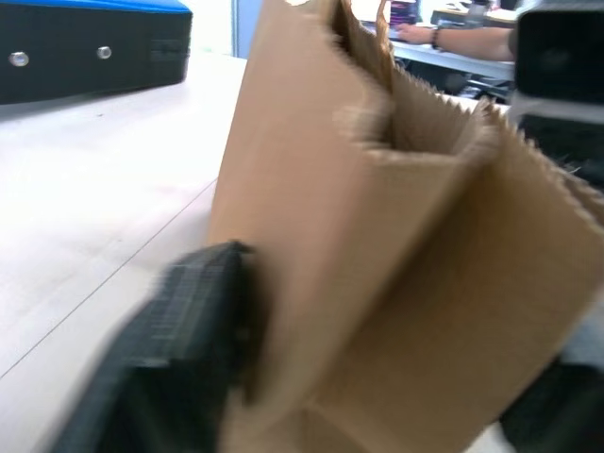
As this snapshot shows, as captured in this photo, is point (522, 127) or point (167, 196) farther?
point (167, 196)

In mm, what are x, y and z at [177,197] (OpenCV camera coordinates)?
(-95, -23, 283)

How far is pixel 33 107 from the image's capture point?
0.397 meters

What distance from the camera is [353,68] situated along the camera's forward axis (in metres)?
0.063

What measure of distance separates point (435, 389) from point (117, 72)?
0.483 m

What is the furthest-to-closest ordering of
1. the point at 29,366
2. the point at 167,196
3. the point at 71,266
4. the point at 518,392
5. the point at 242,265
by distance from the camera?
the point at 167,196 > the point at 71,266 > the point at 29,366 > the point at 242,265 > the point at 518,392

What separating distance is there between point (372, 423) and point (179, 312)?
0.147 ft

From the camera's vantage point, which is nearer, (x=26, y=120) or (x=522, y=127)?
(x=522, y=127)

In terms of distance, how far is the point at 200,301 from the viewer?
0.204 feet

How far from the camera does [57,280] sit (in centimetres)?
19.8

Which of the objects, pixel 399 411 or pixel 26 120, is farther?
pixel 26 120

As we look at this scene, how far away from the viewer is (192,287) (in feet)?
0.214

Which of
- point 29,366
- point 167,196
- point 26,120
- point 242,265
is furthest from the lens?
point 26,120

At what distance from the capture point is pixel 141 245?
23.1 cm

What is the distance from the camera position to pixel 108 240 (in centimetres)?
23.2

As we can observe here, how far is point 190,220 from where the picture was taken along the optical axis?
260 mm

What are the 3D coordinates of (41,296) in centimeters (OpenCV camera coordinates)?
(-13.2, 3.5, 18.7)

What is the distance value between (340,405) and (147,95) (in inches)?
19.17

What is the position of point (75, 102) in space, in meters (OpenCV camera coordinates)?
(-0.260, -0.144, 0.422)

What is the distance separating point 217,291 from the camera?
0.214 feet

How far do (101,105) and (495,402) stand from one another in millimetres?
478

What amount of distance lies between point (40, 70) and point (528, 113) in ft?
1.366

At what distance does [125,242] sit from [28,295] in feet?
0.195
